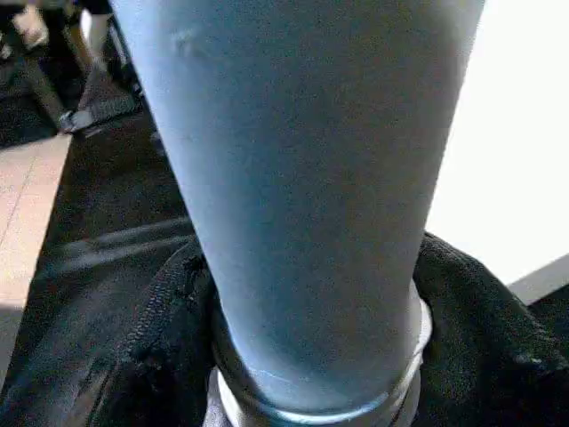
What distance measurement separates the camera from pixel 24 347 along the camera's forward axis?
0.14m

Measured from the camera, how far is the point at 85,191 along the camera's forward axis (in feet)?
0.71

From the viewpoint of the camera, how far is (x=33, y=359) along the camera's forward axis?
0.14 m

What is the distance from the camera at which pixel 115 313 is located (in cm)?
16.3

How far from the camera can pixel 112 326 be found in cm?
15.9

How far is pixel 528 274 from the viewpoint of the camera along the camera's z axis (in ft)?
0.53

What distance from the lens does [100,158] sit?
9.58 inches

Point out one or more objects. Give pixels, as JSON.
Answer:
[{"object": "tube", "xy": [302, 178]}]
